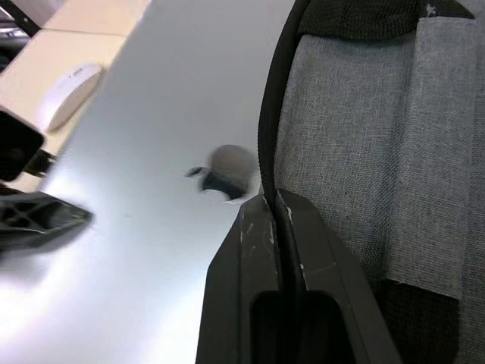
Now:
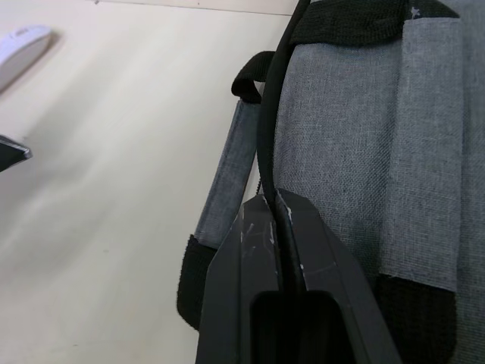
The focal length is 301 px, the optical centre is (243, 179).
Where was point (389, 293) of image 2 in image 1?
on the gripper
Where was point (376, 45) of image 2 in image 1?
moved
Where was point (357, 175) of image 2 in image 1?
moved
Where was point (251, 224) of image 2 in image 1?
on the gripper
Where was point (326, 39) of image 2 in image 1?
moved
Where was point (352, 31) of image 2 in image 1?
moved
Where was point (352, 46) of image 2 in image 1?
moved
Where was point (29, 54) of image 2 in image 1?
[84, 91]
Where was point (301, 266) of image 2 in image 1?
on the gripper
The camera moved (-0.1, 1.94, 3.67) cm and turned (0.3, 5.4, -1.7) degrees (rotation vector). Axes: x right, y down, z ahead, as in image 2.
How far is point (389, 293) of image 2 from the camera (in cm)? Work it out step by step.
Same point in image 1: it moves with the camera, so can't triangulate
Depth ≈ 7.8 cm
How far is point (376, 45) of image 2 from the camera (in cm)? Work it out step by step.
Same point in image 1: it moved, so can't triangulate
Depth ≈ 12.1 cm
